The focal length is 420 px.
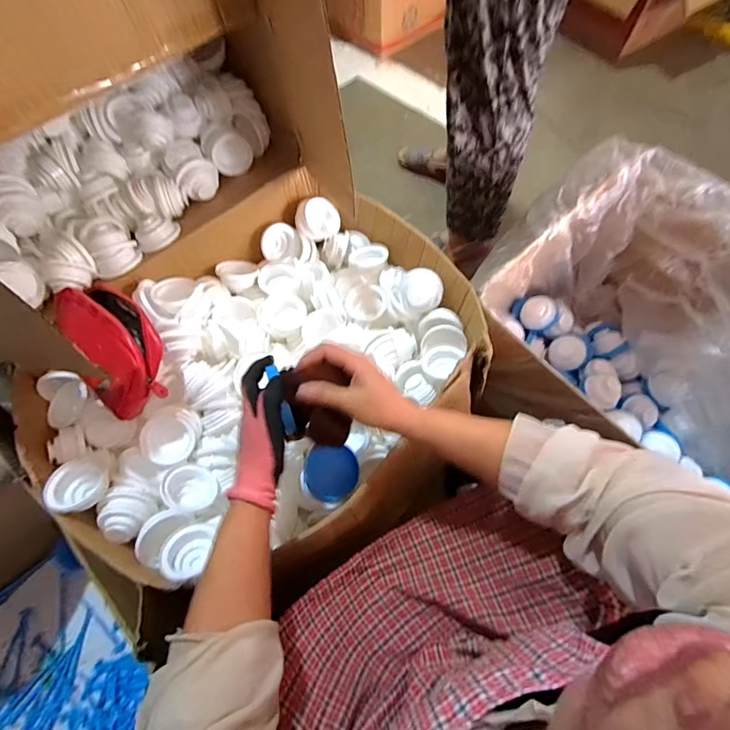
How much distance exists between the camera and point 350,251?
0.813 meters

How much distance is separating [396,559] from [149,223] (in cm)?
63.9

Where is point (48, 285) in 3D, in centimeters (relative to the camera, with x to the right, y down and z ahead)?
(-47.0, -11.7, 62.0)

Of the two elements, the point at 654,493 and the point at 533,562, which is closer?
the point at 654,493

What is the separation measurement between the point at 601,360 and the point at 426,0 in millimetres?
1389

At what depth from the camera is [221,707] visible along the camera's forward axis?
313 millimetres

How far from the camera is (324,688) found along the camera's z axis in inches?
17.32

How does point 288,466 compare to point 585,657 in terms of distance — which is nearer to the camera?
point 585,657

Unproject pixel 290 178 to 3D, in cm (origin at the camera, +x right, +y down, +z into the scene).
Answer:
(-13.8, -34.5, 77.1)

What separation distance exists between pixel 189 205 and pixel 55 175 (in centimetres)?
19.2

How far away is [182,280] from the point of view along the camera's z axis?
2.299ft

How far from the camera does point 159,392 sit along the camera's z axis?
57.8 centimetres

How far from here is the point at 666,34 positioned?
1.393 metres

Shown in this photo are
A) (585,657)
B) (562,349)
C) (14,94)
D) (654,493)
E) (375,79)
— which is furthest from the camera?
(375,79)

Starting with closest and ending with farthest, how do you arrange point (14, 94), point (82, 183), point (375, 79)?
point (14, 94) < point (82, 183) < point (375, 79)

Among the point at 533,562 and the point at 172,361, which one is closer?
the point at 533,562

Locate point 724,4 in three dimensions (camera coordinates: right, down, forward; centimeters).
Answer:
(128.4, -129.1, 149.4)

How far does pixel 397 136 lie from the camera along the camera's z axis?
54.63 inches

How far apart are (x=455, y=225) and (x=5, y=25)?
87.8cm

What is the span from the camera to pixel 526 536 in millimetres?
469

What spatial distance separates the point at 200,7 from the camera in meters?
0.542

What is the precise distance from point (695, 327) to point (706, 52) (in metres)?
1.370

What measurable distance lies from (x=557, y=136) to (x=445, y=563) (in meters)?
1.346
